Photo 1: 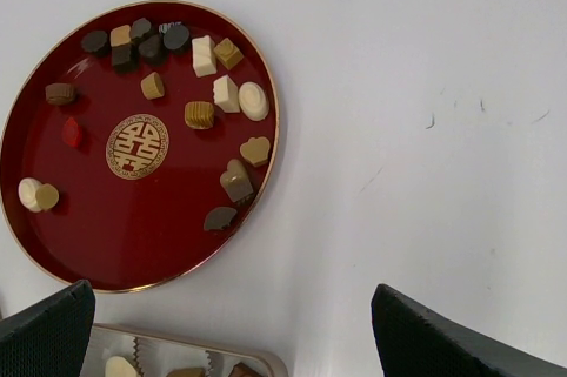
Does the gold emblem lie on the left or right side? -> Left
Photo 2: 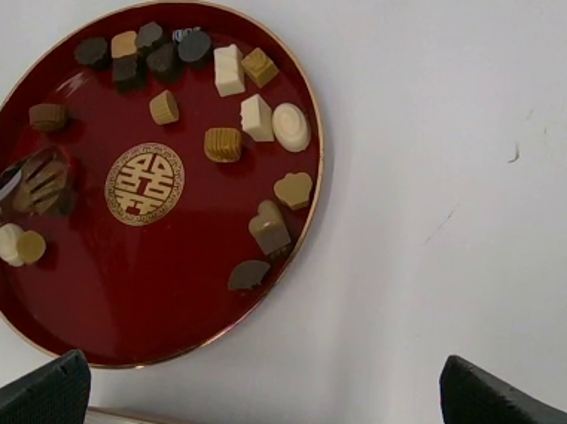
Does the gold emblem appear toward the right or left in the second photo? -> Left
